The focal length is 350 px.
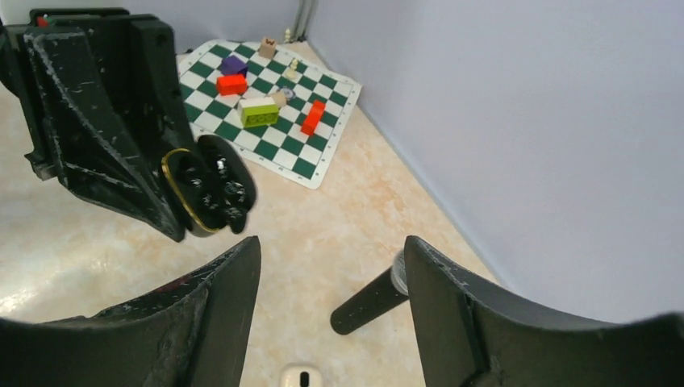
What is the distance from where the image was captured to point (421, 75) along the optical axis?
2.195 feet

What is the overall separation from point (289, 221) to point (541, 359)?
0.524m

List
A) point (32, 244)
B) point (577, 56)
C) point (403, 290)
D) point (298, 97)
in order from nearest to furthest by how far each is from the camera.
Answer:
point (403, 290), point (32, 244), point (577, 56), point (298, 97)

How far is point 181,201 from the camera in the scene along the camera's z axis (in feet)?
0.643

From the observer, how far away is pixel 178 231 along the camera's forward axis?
20.7 centimetres

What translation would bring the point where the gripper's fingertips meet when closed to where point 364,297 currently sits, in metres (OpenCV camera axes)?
(0.030, 0.099, 0.264)

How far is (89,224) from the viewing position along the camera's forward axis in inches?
17.76

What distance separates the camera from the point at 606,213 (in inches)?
19.98

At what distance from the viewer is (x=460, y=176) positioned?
67.7 cm

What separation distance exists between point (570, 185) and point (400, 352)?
1.191ft

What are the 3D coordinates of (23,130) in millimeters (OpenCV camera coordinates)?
(-449, -93, 486)

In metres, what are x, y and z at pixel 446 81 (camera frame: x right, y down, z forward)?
(0.190, -0.208, 0.634)

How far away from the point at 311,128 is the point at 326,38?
29.9 centimetres

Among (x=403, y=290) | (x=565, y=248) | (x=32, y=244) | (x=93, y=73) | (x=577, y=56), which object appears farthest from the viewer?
(x=565, y=248)

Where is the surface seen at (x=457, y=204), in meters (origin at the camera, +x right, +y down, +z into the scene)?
(0.232, 0.017, 0.702)

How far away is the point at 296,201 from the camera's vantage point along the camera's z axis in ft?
1.929

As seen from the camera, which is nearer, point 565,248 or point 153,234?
point 153,234

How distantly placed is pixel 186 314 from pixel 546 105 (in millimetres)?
586

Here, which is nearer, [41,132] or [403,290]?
[41,132]

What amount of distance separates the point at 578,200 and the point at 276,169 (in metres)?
0.486

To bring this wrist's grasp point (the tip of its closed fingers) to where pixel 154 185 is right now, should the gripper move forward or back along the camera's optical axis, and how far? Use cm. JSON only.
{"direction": "forward", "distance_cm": 5.1}

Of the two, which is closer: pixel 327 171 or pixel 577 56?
pixel 577 56

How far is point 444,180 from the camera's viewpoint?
70.8 cm

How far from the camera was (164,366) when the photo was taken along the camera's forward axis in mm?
66

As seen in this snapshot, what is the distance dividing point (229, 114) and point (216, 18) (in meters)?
0.247

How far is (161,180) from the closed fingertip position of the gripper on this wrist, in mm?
118

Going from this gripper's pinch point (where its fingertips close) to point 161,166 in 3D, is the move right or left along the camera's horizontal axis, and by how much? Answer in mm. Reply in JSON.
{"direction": "left", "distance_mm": 99}
